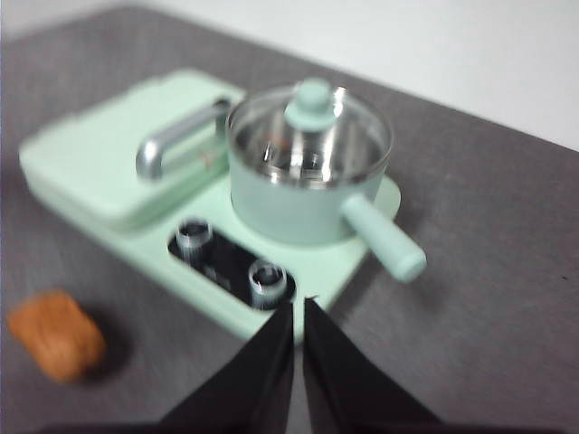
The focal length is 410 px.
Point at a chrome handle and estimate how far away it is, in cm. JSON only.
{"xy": [154, 146], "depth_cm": 38.0}
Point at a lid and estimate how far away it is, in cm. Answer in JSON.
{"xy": [308, 135], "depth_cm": 36.4}
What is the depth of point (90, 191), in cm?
38.2
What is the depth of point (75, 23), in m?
0.849
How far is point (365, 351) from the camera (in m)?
0.386
